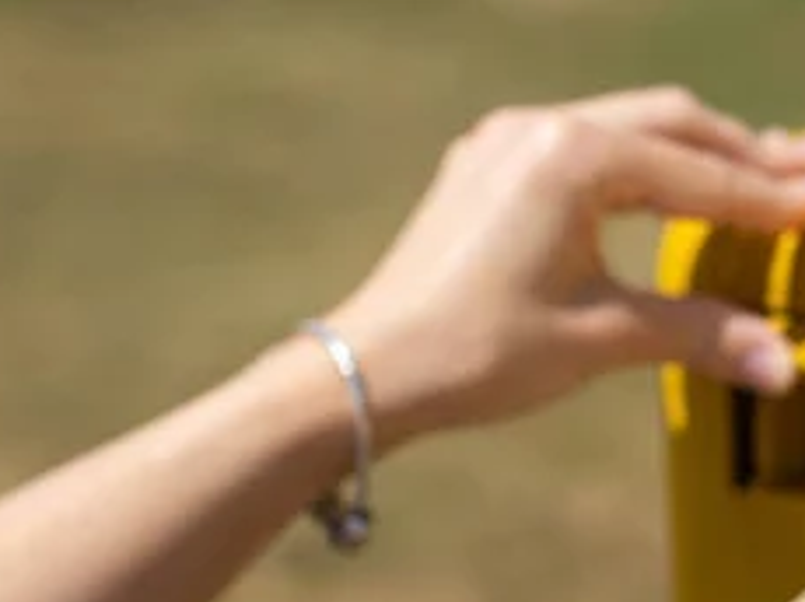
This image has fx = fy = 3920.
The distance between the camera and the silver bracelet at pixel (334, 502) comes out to 91.9 cm.
